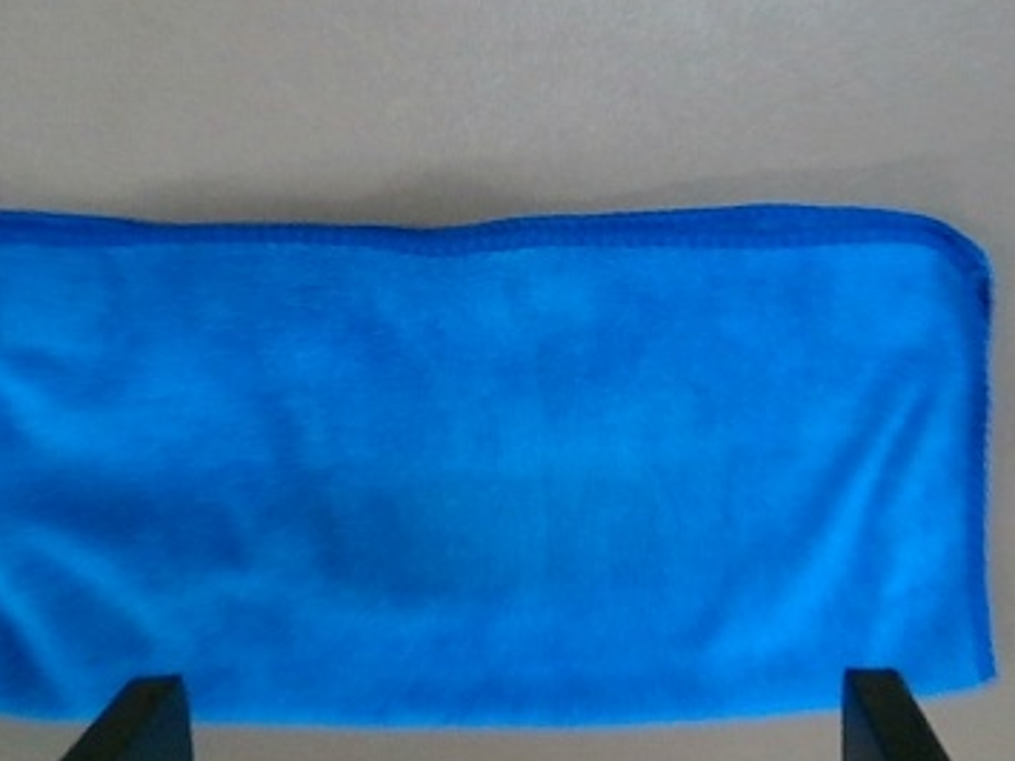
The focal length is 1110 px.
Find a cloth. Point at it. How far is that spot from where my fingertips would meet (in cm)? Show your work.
Where the fingertips would meet: at (517, 693), depth ≈ 16.4 cm
Cloth: at (556, 470), depth ≈ 31.5 cm
Ahead = object depth − fingertip depth = 31.5 − 16.4 = 15.1 cm
Right of the fingertips ≈ 0.1 cm
Down from the fingertips ≈ -0.9 cm
Straight-line distance = √(ahead² + right² + down²) = √(15.1² + 0.1² + (-0.9)²) = 15.1 cm
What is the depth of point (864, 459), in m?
0.32
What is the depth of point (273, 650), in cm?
32.0
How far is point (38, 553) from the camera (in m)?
0.31
